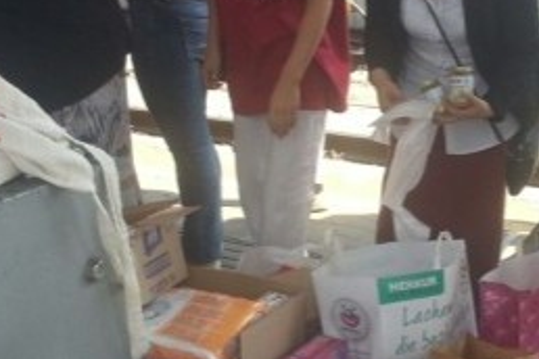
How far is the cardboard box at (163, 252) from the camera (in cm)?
277.9
